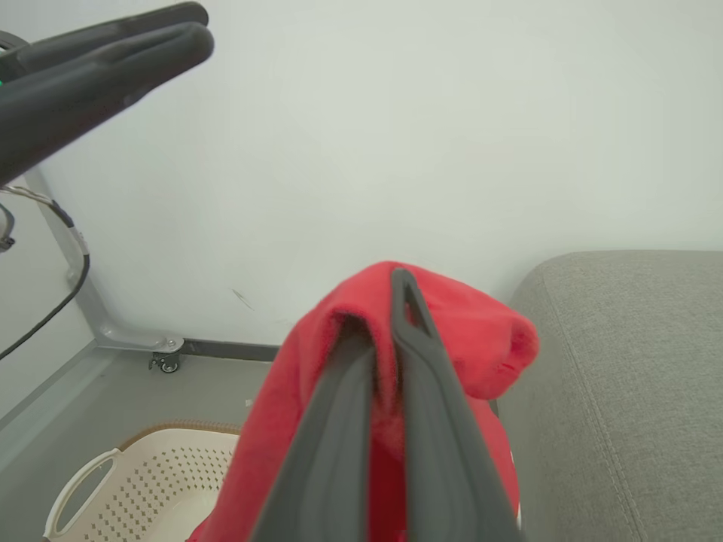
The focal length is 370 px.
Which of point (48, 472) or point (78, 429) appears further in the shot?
point (78, 429)

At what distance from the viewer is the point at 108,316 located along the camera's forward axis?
2.703 feet

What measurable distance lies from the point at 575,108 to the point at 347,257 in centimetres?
39.7

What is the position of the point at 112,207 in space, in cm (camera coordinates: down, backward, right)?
(-12.0, -69.7, -46.6)

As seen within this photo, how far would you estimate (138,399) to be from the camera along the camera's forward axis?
0.774 meters

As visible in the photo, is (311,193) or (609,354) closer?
(609,354)

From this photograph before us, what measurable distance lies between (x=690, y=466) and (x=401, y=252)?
45.0cm

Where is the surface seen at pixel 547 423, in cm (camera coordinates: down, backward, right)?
(14.3, -34.3, 17.4)

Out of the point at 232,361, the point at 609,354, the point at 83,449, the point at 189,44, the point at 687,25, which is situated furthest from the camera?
the point at 232,361

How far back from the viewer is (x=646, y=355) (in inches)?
12.14

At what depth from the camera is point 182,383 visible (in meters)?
0.804

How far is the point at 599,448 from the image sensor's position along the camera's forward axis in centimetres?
27.6

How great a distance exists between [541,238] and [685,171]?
0.637 feet

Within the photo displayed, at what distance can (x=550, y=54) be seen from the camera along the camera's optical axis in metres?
0.432

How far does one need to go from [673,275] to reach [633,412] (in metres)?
0.206

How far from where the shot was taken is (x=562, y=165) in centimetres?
49.4

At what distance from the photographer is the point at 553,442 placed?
0.324 metres

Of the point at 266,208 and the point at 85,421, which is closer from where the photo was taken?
the point at 266,208

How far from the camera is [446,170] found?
53.5 centimetres

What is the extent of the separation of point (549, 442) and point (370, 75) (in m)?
0.472

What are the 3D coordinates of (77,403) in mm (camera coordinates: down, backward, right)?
(278, -775, -595)

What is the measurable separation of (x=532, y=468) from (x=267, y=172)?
0.531 meters

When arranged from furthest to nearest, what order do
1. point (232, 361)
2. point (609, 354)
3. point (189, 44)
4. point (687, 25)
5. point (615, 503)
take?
point (232, 361) > point (687, 25) > point (609, 354) > point (615, 503) > point (189, 44)
